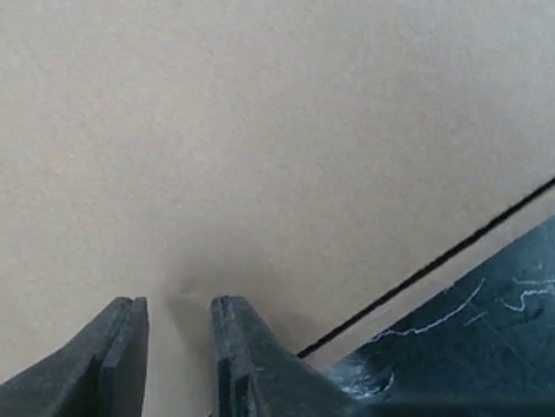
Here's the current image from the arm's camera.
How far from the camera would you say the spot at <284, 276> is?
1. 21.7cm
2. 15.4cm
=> 2.
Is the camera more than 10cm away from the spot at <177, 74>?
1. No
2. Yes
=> 2.
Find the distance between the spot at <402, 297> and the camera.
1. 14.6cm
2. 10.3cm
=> 1.
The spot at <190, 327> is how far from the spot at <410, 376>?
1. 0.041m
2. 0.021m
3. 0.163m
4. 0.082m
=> 4.
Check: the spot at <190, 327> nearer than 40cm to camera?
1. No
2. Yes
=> 2.
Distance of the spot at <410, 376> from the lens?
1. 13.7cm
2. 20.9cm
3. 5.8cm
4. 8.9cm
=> 2.
